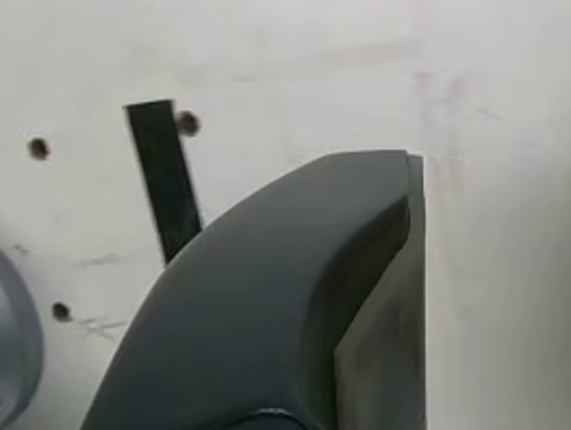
camera to the spot at x=500, y=94 distance pls
278 mm
What's the range from the camera to the spot at x=170, y=53?
315 mm
How much distance separates the camera from the spot at x=161, y=337?
87 mm
For this image, determine the depth of the spot at x=96, y=207.
344 mm
